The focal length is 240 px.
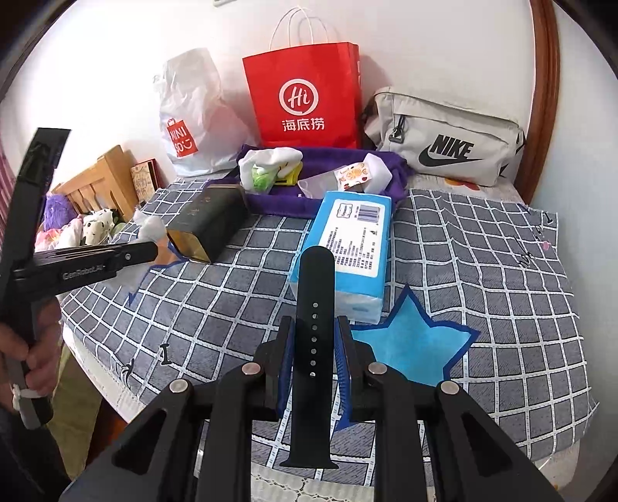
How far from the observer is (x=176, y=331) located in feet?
0.834

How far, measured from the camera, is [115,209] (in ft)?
2.992

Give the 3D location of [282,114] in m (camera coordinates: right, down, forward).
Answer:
(-0.070, -0.327, 0.448)

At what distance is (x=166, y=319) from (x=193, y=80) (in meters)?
0.470

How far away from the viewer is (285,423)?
0.594 feet

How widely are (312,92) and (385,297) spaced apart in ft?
1.372

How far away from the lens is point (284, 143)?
50.5cm

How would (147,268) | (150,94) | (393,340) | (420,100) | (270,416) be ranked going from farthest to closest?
1. (150,94)
2. (420,100)
3. (393,340)
4. (147,268)
5. (270,416)

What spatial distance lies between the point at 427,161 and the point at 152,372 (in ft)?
1.913

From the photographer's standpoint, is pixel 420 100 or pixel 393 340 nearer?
pixel 393 340

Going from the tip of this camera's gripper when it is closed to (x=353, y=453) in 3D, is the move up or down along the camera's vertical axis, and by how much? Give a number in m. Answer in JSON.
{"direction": "down", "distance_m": 0.127}

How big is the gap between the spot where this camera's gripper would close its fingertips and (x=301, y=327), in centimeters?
1.4

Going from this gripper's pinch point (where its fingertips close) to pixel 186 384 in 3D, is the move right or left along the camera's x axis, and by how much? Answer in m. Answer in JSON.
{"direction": "left", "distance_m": 0.044}

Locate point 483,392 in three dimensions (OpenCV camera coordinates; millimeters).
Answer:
(169, 129, 167)

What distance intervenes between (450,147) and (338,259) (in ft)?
1.209

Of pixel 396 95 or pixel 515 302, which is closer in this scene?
pixel 515 302

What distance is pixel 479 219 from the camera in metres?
0.344

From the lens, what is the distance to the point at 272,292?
28.5 cm

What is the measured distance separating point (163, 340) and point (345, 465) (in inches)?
9.88

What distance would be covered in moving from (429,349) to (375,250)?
0.117 metres

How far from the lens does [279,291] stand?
28.6 cm

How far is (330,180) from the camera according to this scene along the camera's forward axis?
416 millimetres

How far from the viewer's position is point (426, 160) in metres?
0.418

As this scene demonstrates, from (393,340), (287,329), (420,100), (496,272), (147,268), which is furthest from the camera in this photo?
(420,100)

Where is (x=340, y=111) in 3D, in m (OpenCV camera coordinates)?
(0.054, -0.312, 0.415)

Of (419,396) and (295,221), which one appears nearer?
(419,396)

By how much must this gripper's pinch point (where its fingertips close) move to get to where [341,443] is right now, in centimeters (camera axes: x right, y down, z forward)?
(2.3, 12.0, 3.3)
